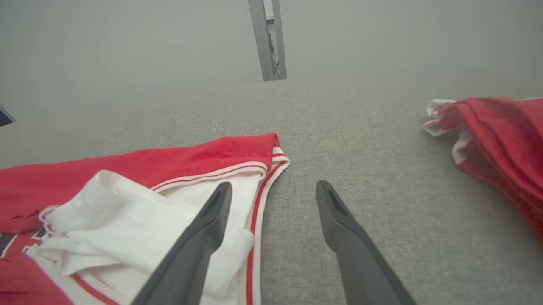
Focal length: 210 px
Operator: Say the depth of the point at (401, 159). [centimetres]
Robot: 16.6 cm
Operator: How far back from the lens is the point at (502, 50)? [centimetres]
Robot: 50.2 cm
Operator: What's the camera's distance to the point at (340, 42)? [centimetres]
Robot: 54.2 cm
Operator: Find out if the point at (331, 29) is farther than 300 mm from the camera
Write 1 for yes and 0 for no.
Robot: 1
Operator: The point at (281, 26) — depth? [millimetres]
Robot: 532 mm
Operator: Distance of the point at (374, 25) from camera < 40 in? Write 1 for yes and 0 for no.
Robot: 1
